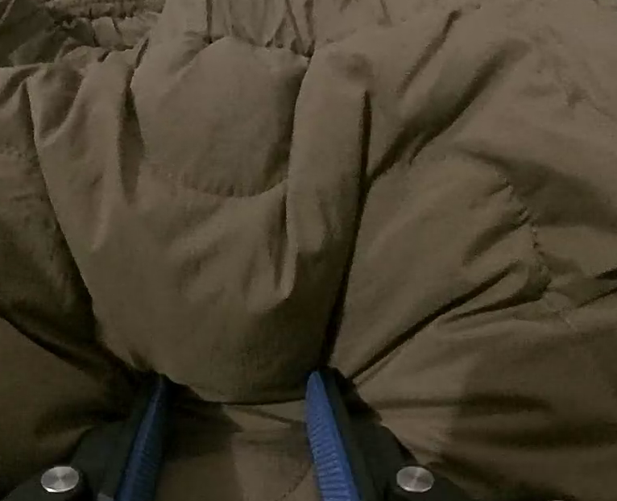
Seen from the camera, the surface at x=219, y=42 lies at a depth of 116 mm.
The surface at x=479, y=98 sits 109 mm from the camera.
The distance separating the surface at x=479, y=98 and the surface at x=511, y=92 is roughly 9 mm.
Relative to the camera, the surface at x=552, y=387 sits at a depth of 91 mm.
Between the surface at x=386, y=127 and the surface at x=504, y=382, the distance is 60 mm.
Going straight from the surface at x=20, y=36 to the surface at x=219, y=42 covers 64 mm.
